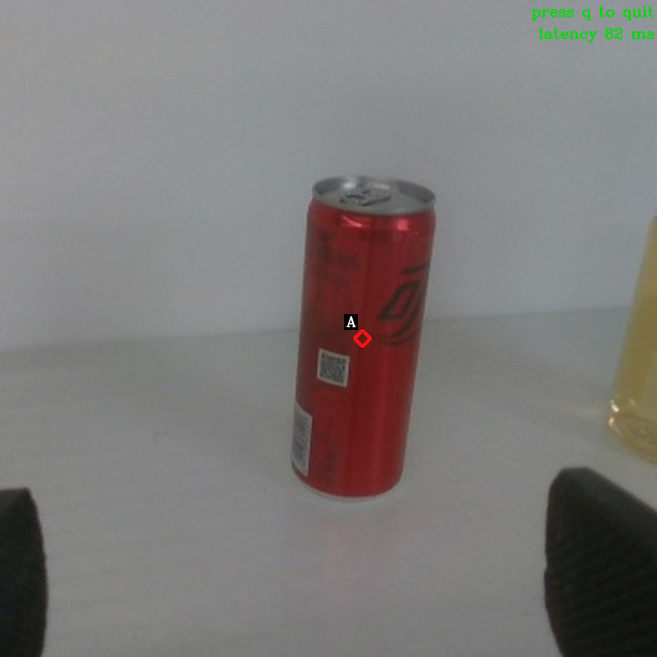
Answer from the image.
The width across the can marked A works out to 5.3 cm.
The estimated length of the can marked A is 15.0 cm.
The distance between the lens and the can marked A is 35.5 cm.
